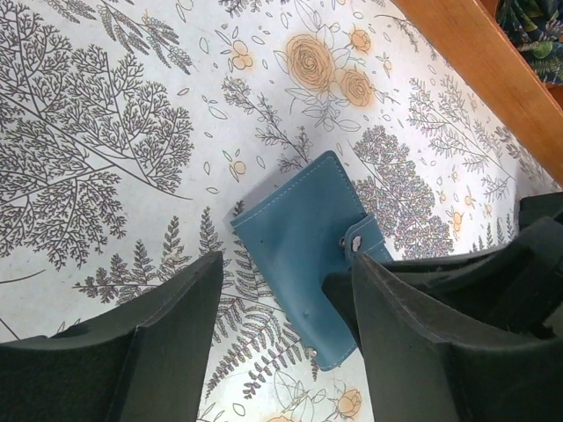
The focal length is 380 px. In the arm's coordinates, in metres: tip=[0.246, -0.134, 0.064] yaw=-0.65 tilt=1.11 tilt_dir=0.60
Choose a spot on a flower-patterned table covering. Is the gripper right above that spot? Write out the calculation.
Flower-patterned table covering: at (117, 110)
Where the gripper would land: (226, 264)
Error right in the picture ≈ -0.059 m
Error up in the picture ≈ 0.072 m
Picture right, in the arm's axes = (cos(yaw), sin(yaw)) = (cos(-0.65), sin(-0.65)) = (0.796, -0.605)
Picture up, in the arm's axes = (-sin(yaw), cos(yaw)) = (0.605, 0.796)
Move = error right × picture right + error up × picture up = -0.059 × (0.796, -0.605) + 0.072 × (0.605, 0.796) = (-0.003, 0.093) m
New position = tip + move = (0.246, -0.134) + (-0.003, 0.093) = (0.243, -0.041) m
Length of the move = √((-0.003)² + 0.093²) = 0.093 m
Lined up (within 0.02 m)? 0.093 ≥ 0.02, so no
